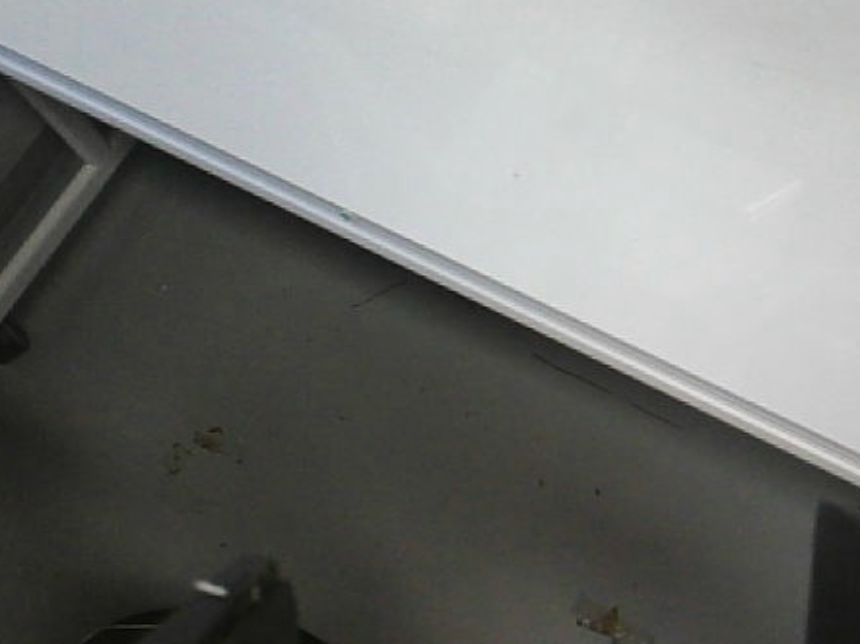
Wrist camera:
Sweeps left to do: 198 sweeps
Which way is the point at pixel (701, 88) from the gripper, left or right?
right

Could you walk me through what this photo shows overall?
A large, pale tabletop with a metallic-looking edge cuts diagonally across the view. Beneath it is a dark grey floor with a few brownish scraps and thin dark marks. Part of a grey frame shows at the left, and some blurry dark objects sit along the bottom and right.

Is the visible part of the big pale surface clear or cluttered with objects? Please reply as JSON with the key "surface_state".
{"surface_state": "clear"}

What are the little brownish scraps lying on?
A dark grey floor

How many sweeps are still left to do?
There are 198 sweeps left to do.

